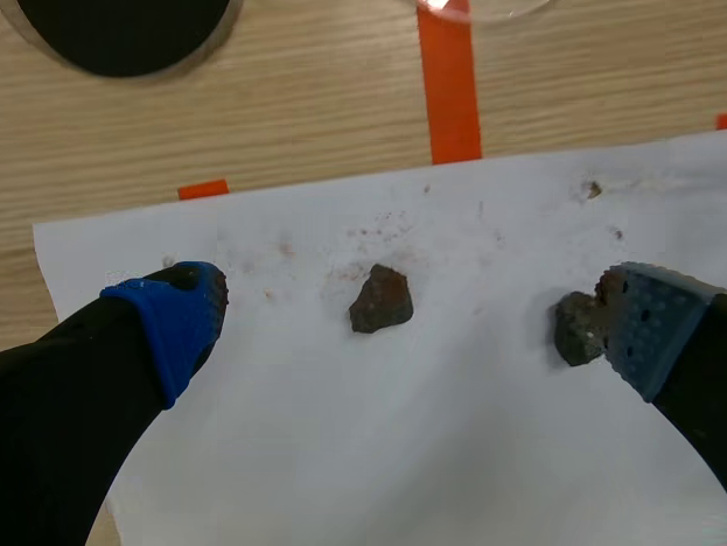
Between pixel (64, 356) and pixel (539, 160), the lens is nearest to pixel (64, 356).
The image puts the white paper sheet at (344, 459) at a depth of 8.2 inches.
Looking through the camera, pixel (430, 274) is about 7.6 inches away.
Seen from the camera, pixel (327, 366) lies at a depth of 7.9 inches.
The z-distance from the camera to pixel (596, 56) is 7.1 inches.
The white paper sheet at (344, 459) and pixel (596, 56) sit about 7.9 inches from each other.
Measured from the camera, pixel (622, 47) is 7.1 inches away.
